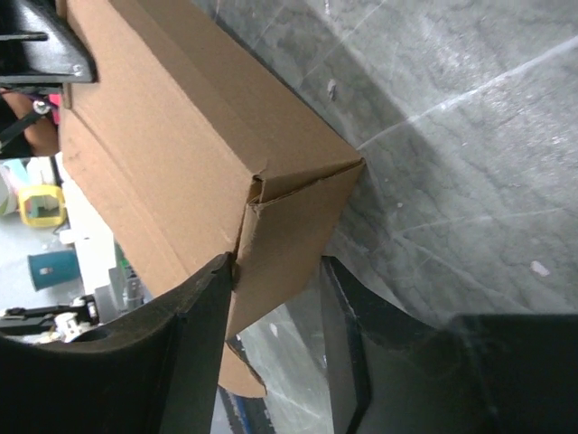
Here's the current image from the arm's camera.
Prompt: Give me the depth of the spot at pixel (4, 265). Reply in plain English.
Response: Maybe 267.7 cm.

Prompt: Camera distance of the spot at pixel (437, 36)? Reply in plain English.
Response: It's roughly 11.0 cm from the lens.

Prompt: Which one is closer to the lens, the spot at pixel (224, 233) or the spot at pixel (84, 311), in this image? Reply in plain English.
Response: The spot at pixel (224, 233) is in front.

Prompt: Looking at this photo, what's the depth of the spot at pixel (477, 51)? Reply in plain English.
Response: About 10.1 cm.

